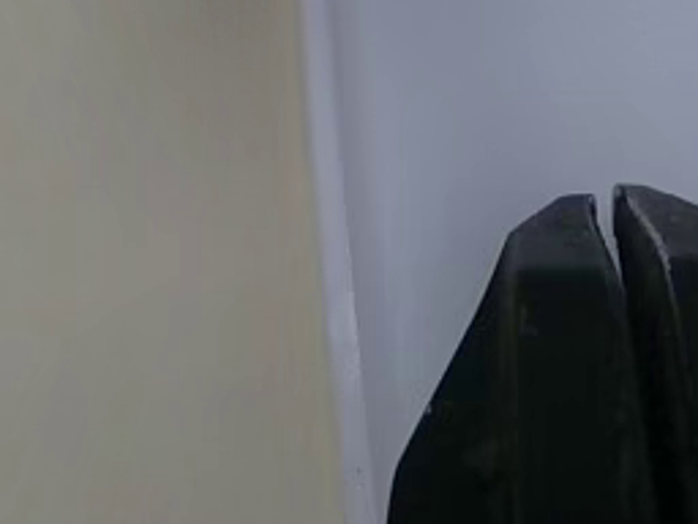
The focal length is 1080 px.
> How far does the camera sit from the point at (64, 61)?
It's roughly 0.132 m from the lens.
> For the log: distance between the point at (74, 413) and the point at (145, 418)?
The distance is about 0.007 m.
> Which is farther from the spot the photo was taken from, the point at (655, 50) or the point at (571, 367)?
The farther one is the point at (655, 50).
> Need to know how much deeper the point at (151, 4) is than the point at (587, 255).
My estimate is 0.053 m.
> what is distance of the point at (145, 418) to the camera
Maybe 0.118 m.
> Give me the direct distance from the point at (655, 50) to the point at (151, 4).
Roughly 0.061 m in a straight line.
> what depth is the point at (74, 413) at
The camera is 0.119 m from the point at (74, 413).
